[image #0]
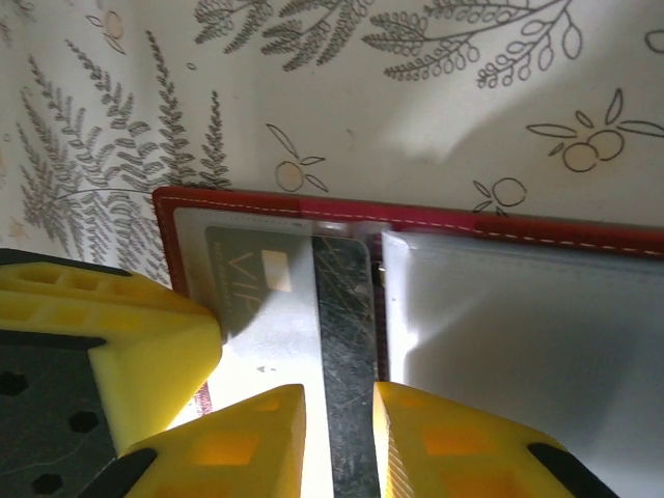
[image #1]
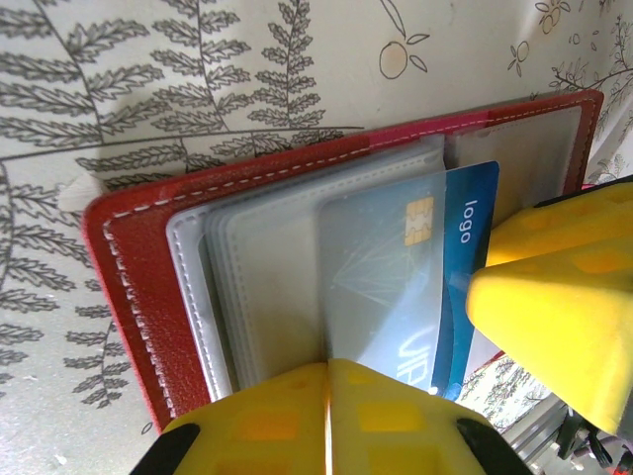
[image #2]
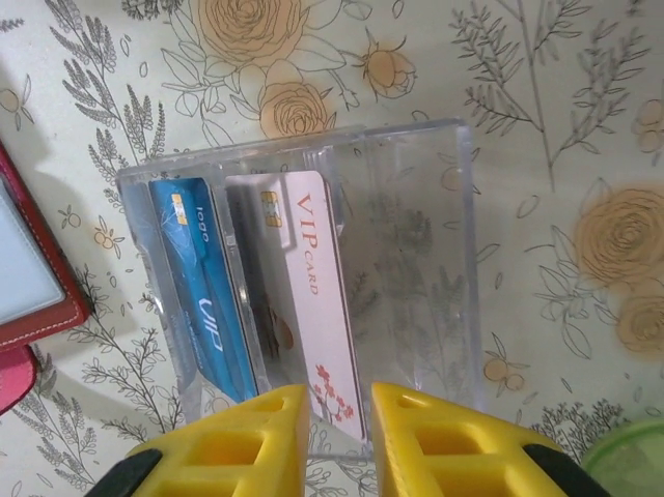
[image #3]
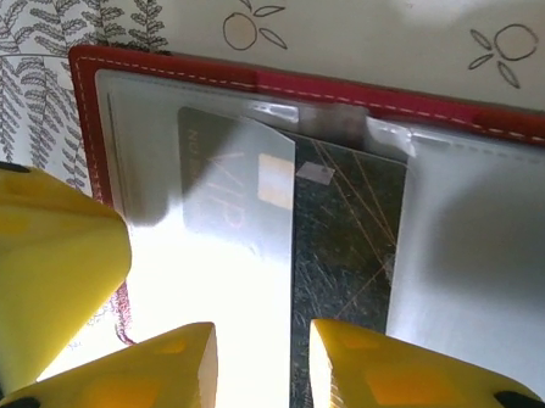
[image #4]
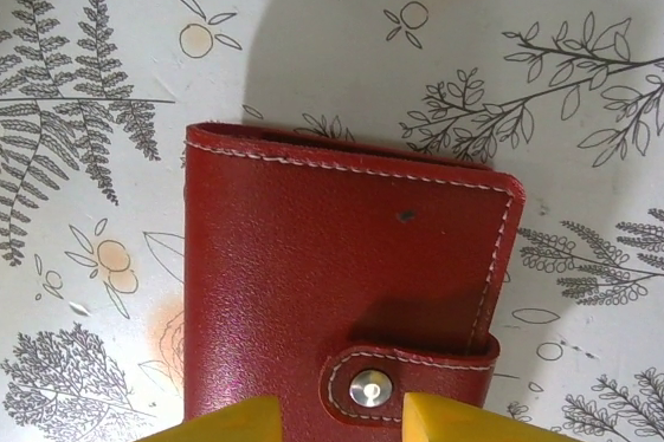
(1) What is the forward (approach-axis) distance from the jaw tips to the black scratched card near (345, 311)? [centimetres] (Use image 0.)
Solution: That'd be 2 cm.
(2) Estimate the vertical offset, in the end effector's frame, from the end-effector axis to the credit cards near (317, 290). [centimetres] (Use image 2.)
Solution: Offset is 1 cm up.
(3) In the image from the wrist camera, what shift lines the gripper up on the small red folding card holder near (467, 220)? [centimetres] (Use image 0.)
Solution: 3 cm right and 4 cm up, roughly.
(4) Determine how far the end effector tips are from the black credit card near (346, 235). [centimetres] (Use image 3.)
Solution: Looks like 3 cm.
